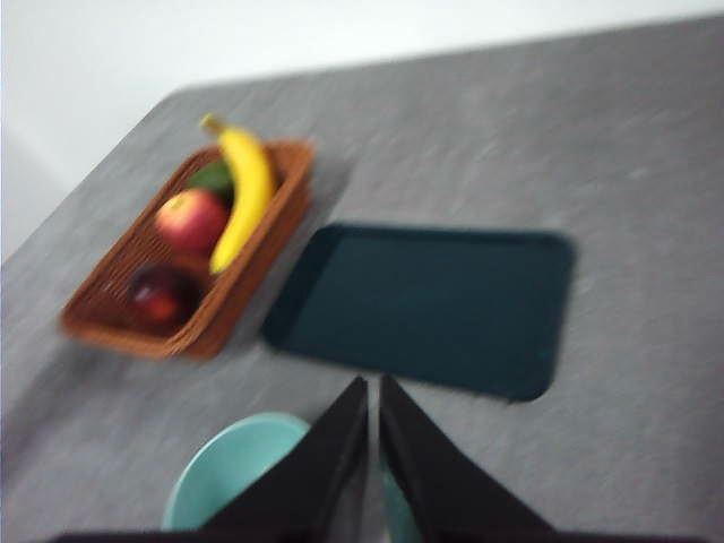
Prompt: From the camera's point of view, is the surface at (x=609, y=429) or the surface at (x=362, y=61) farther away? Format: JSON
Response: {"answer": "surface at (x=362, y=61)"}

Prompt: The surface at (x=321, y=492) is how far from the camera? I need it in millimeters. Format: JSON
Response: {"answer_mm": 74}

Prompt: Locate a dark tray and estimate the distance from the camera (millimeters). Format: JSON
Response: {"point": [425, 304], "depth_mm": 444}

